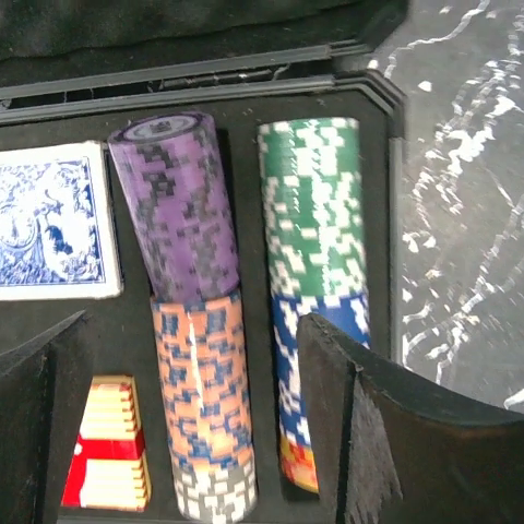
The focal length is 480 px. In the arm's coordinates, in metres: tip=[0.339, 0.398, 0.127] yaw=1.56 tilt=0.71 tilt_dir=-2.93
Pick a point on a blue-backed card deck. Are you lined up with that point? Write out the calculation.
Blue-backed card deck: at (14, 204)
Spot straight below the gripper: (217, 291)
Error right in the picture ≈ -0.089 m
Error up in the picture ≈ 0.033 m
Picture right, in the arm's axes = (cos(yaw), sin(yaw)) = (cos(1.56), sin(1.56)) = (0.011, 1.000)
Picture up, in the arm's axes = (-sin(yaw), cos(yaw)) = (-1.000, 0.011)
Move = error right * picture right + error up * picture up = -0.089 * (0.011, 1.000) + 0.033 * (-1.000, 0.011) = (-0.034, -0.089) m
Goal = tip + move = (0.339, 0.398) + (-0.034, -0.089) = (0.305, 0.309) m
Length of the move = sqrt((-0.034)^2 + (-0.089)^2) = 0.095 m
Lined up (within 0.02 m)? 0.095 >= 0.02, so no
